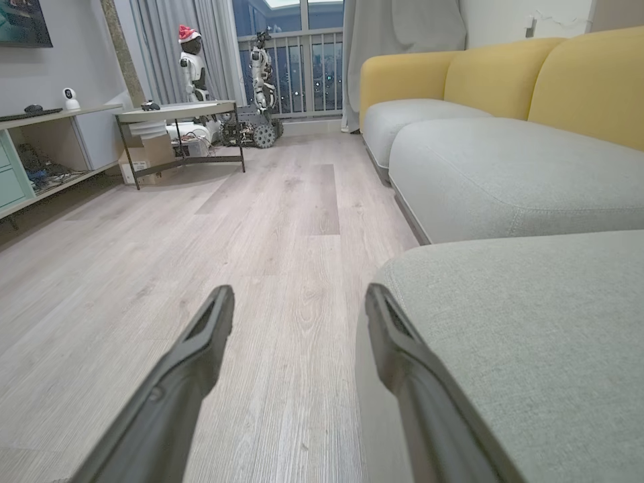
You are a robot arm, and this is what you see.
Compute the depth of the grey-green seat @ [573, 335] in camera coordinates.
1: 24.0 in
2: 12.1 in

2

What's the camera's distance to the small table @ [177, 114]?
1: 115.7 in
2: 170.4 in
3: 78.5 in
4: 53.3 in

3

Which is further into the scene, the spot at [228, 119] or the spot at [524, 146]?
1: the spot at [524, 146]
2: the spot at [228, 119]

2

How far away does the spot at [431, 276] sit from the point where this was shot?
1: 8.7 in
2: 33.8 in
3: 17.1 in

3

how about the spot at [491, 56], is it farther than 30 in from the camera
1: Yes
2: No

1

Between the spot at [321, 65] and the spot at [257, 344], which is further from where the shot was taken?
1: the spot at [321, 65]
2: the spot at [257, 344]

1

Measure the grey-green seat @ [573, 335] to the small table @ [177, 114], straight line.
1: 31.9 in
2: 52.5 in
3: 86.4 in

3

